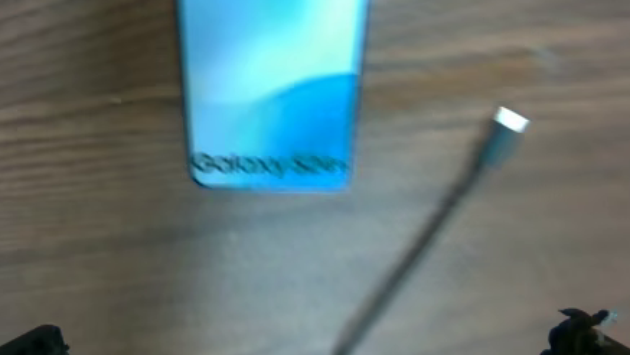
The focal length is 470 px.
[request] Report the depth value at point x=69, y=250. Measure in centimeters.
[reply] 23.7 cm
[request] Depth reading at point x=588, y=279? Measure in centimeters.
[reply] 28.0 cm
[request] Depth estimate for point x=289, y=336, please. Measure in centimeters.
[reply] 28.0 cm
[request] Say the depth of point x=261, y=299. Measure in centimeters.
[reply] 26.4 cm
[request] the depth at point x=587, y=204? Measure in centimeters.
[reply] 25.4 cm
